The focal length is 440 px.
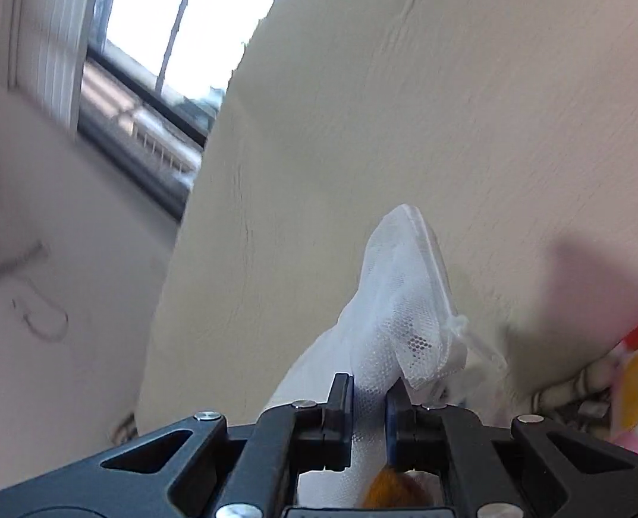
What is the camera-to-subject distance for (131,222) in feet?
4.92

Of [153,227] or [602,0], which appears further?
[153,227]

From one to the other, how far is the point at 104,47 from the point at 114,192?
1.844 ft

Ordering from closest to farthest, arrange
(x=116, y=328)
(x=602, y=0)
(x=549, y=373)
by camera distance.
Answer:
(x=602, y=0) < (x=549, y=373) < (x=116, y=328)

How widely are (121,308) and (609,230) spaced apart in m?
1.86

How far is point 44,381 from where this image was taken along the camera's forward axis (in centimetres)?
185.2

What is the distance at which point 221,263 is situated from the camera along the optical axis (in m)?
0.67

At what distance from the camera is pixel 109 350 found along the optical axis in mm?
1988

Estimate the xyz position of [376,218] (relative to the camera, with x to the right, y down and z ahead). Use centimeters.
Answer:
(5.6, -4.0, 43.7)

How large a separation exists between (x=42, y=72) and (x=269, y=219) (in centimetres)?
154.1

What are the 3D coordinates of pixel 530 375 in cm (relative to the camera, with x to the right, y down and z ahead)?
(21.0, 11.6, 40.0)

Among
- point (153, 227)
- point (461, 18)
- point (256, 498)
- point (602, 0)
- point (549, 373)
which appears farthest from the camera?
point (153, 227)

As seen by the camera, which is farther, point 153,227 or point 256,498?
point 153,227

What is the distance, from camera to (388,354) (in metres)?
0.12

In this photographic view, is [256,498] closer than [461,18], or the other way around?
[256,498]

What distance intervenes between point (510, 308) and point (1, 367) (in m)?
2.33

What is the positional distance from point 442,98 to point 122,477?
345 mm

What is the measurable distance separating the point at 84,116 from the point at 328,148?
1520 millimetres

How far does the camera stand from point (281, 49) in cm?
42.8

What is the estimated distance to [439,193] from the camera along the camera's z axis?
0.38 metres

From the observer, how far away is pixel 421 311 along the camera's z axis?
124mm

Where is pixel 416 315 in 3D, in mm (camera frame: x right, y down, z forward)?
(28, 16, 124)

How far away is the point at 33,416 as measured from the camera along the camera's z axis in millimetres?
1731
